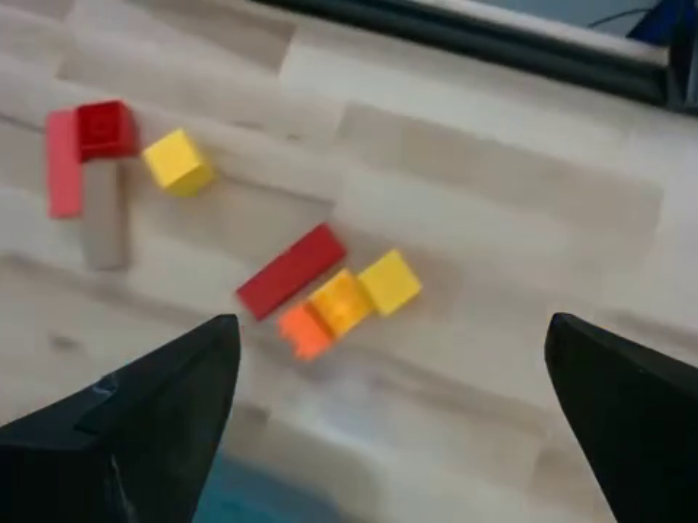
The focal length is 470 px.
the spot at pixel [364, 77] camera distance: 33.5 cm
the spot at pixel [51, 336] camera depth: 33.3 cm
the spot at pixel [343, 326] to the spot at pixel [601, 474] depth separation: 20.8 cm
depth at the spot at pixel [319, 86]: 33.7 cm
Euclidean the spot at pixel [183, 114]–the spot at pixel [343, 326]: 19.4 cm
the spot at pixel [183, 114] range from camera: 34.3 cm
